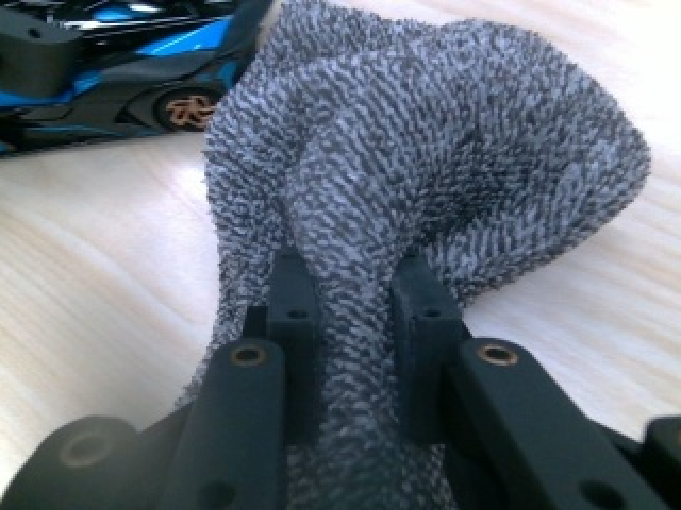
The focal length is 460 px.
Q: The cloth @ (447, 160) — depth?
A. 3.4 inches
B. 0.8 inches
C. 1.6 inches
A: A
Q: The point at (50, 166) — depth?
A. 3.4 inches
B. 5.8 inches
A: B
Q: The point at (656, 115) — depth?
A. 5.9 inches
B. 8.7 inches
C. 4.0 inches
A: A
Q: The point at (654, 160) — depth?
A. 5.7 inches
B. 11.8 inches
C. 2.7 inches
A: A
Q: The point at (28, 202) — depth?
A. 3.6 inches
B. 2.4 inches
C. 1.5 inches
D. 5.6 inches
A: D
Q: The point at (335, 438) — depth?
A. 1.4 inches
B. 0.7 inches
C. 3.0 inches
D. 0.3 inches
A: C
